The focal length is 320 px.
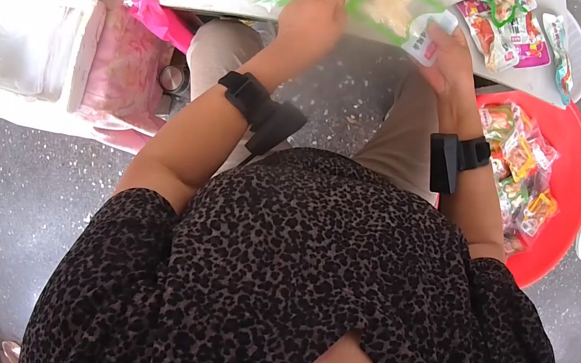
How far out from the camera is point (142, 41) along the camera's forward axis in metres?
0.567

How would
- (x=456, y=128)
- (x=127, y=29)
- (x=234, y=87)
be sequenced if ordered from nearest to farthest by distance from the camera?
(x=234, y=87) < (x=456, y=128) < (x=127, y=29)

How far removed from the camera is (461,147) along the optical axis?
33.9 cm

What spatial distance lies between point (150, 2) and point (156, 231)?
382 mm

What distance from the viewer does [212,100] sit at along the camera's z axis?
0.304m

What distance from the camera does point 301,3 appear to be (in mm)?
313

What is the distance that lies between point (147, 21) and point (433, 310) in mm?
517

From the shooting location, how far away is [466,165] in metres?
0.338

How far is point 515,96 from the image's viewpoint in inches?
31.98

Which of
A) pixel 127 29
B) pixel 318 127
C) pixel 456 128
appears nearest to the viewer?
pixel 456 128

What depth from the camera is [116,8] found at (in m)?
0.457

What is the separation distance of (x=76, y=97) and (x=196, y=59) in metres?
0.242

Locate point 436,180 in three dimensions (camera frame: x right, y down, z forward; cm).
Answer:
(17.0, 0.2, 34.1)

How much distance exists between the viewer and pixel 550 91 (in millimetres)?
389

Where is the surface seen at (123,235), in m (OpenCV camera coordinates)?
(-0.113, 0.040, 0.191)

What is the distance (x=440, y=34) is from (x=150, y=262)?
1.282ft

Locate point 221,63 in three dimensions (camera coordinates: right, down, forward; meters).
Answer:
(-0.103, -0.170, 0.430)

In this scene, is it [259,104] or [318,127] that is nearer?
[259,104]

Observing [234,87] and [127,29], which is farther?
[127,29]

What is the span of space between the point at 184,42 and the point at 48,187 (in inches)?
35.44

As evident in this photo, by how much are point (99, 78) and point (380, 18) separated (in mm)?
488

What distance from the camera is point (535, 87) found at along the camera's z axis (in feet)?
1.289
